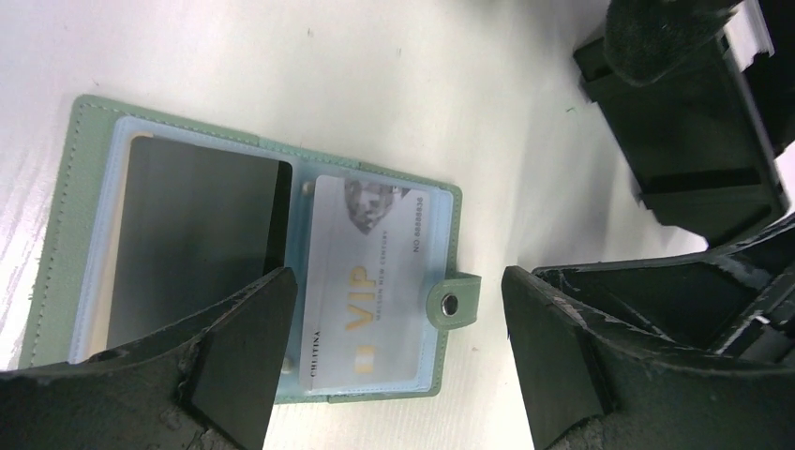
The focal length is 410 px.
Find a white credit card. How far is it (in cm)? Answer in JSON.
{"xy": [366, 318], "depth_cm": 17.3}
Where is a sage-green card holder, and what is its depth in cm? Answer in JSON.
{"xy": [197, 205], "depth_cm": 14.3}
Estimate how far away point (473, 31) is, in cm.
21.8
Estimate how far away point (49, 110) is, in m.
0.130
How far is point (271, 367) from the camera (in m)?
0.120
